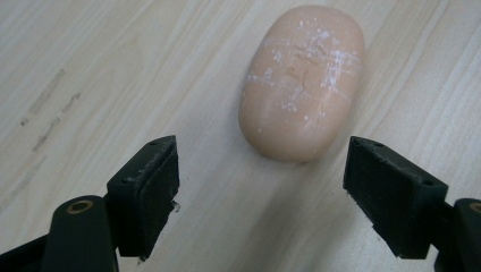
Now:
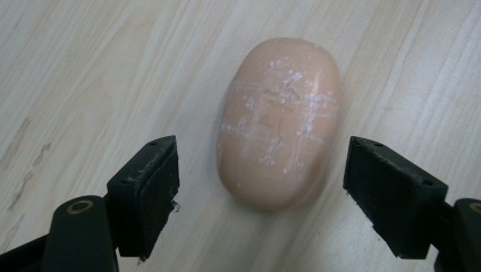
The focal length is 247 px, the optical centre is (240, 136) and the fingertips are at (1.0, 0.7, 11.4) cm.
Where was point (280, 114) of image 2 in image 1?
[306, 66]
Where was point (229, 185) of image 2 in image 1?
[250, 130]
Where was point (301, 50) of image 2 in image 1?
[330, 14]
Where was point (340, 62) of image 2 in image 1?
[365, 35]
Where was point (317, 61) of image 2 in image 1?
[344, 24]
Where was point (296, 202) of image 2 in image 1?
[314, 153]
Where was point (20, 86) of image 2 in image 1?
[61, 41]
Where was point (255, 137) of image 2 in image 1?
[280, 86]
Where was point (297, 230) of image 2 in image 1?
[311, 187]
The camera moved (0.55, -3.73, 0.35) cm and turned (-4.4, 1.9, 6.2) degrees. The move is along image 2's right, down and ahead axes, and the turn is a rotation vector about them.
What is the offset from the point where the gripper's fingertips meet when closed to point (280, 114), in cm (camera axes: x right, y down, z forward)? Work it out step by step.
Match in image 1: (306, 66)
Lens distortion: small
Without the rotation = (306, 66) rotated by (4.4, -1.9, -6.2) degrees = (290, 39)
Disparity in y = 39 − 114 = -75 px
Pixels from centre = 39 − 136 = -97 px
Depth = (focal length × move down − pixels from centre × move ahead) ÷ disparity = (247 × (-3.73) − (-97) × 0.35) ÷ (-75) = (-921.31 − (-33.95)) ÷ (-75) = -887.36 ÷ (-75) = 11.8 cm
Right of the camera = (x − centre x) × depth ÷ focal length = (280 − 240) × 11.8 ÷ 247 = 1.9 cm
Down from the camera = (y − centre y) × depth ÷ focal length = (114 − 136) × 11.8 ÷ 247 = -1.1 cm
From the fingertips = (right, down, depth) − fingertips = (1.9, -1.1, 11.8) − (1.0, 0.7, 11.4) = (0.9, -1.8, 0.4) cm
Is that point where the fingertips would close? maybe
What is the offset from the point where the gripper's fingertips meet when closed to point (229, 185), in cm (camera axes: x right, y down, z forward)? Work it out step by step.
Match in image 1: (250, 130)
Lens distortion: small
Without the rotation = (250, 130) rotated by (4.4, -1.9, -6.2) degrees = (240, 110)
Disparity in y = 110 − 185 = -75 px
Pixels from centre = 110 − 136 = -26 px
Depth = (focal length × move down − pixels from centre × move ahead) ÷ disparity = (247 × (-3.73) − (-26) × 0.35) ÷ (-75) = (-921.31 − (-9.1)) ÷ (-75) = -912.21 ÷ (-75) = 12.2 cm
Right of the camera = (x − centre x) × depth ÷ focal length = (229 − 240) × 12.2 ÷ 247 = -0.5 cm
Down from the camera = (y − centre y) × depth ÷ focal length = (185 − 136) × 12.2 ÷ 247 = 2.4 cm
From the fingertips = (right, down, depth) − fingertips = (-0.5, 2.4, 12.2) − (1.0, 0.7, 11.4) = (-1.5, 1.7, 0.8) cm
Is that point where the fingertips would close? no
